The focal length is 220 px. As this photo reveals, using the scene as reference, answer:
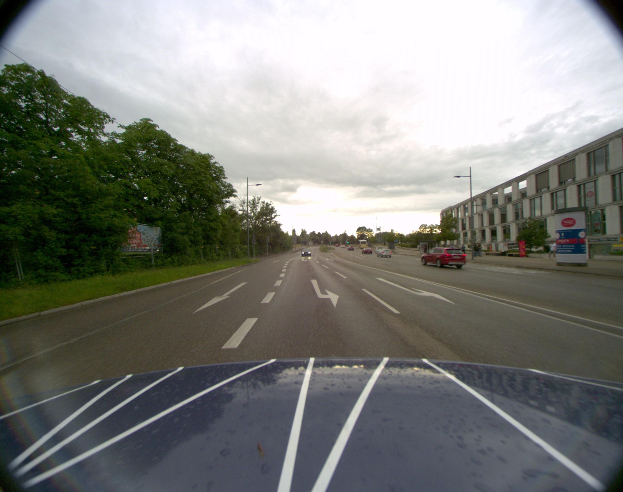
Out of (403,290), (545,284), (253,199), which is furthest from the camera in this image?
(253,199)

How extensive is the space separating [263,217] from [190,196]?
2056 cm

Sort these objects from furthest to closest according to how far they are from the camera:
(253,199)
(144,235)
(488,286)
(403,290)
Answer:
(253,199), (144,235), (488,286), (403,290)

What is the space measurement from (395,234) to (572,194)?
2894cm

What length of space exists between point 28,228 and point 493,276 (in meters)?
23.1

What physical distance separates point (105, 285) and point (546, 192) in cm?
5488

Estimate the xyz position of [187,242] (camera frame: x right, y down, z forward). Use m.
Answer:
(-10.82, -0.52, 18.83)

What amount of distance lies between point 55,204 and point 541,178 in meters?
58.4

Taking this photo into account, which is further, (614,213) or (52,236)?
(614,213)

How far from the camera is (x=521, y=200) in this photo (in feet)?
136

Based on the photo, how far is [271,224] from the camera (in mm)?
56423

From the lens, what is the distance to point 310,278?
11.8 m

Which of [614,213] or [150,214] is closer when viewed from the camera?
[150,214]

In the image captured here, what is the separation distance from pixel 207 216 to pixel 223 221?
5146mm

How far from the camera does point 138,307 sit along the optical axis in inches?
273

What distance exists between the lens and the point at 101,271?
476 inches

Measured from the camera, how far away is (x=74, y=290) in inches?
292

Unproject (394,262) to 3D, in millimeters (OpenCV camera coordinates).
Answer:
(8854, 1485, 23809)

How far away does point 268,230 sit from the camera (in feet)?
153

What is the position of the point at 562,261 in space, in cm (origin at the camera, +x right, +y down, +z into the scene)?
(1790, 96, 1571)

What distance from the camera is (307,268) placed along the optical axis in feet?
57.8

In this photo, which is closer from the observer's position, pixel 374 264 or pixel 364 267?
pixel 364 267

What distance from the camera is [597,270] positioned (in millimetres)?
13282
